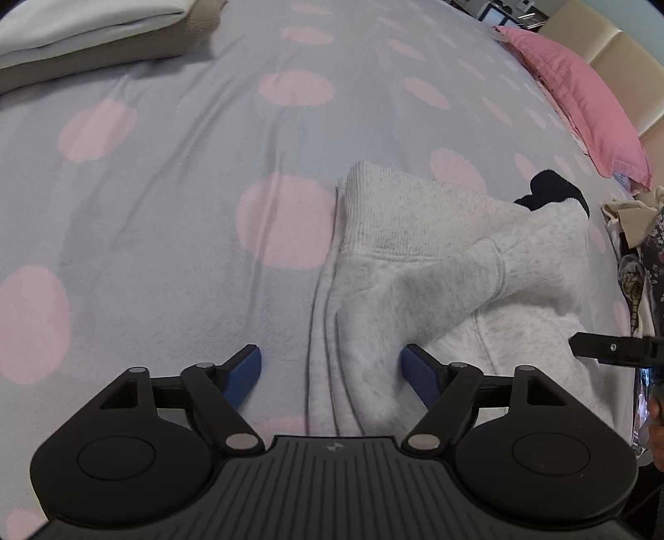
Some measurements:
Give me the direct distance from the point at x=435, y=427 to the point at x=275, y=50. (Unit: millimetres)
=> approx. 363 mm
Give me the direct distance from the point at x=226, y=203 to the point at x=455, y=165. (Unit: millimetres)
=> approx. 223 mm
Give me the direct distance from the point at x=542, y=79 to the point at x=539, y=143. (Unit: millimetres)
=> approx. 580 mm
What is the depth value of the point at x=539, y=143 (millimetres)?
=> approx. 416 mm
